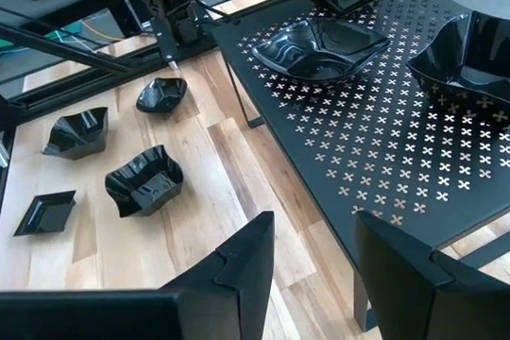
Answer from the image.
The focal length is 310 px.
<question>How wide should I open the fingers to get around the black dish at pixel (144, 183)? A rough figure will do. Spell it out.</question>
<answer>nine centimetres</answer>
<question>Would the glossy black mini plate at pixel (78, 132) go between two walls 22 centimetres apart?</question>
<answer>yes</answer>
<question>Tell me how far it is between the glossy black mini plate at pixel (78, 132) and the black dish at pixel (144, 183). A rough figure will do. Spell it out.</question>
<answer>eighteen centimetres</answer>
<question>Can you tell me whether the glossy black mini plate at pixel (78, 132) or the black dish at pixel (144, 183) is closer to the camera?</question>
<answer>the black dish</answer>
